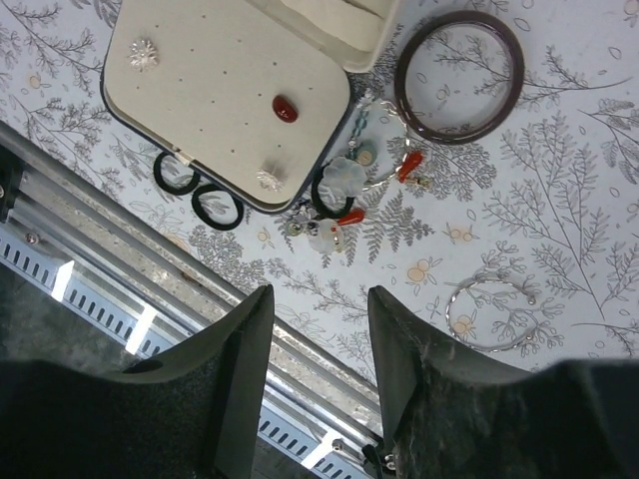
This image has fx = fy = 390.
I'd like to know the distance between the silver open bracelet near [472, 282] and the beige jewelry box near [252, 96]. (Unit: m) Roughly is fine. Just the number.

0.21

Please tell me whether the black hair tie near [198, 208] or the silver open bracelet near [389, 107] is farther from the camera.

black hair tie

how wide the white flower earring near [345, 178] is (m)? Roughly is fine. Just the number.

0.03

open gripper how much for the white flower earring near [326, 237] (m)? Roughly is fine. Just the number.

0.03

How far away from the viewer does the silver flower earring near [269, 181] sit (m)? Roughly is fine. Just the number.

0.26

